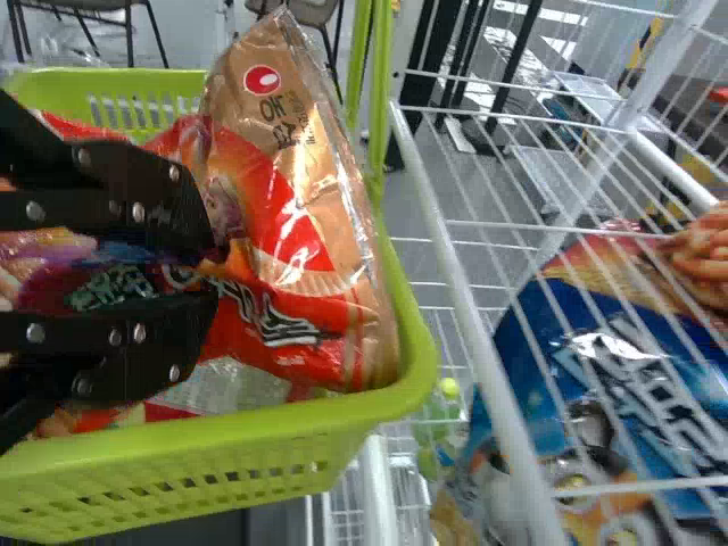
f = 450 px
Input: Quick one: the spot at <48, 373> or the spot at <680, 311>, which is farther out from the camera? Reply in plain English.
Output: The spot at <680, 311>, I'd say.
